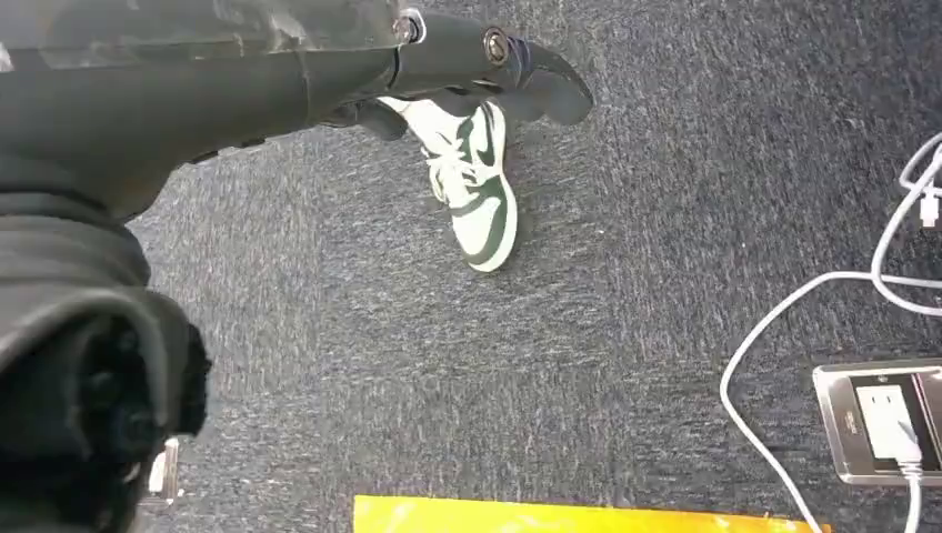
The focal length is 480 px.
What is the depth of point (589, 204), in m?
0.579
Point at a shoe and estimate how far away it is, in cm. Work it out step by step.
Location: (478, 189)
Edges: (431, 188), (506, 149)
Size in pixels = sqrt((506 - 431)^2 + (188 - 149)^2) = 85 px
Real size: about 11.1 cm
Depth = focal length * real size / size in pixels = 480 * 11.1 / 85 = 62.7 cm
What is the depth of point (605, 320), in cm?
54.5
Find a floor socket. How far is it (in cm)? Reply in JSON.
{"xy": [879, 416], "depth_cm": 41.4}
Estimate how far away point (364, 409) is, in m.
0.687
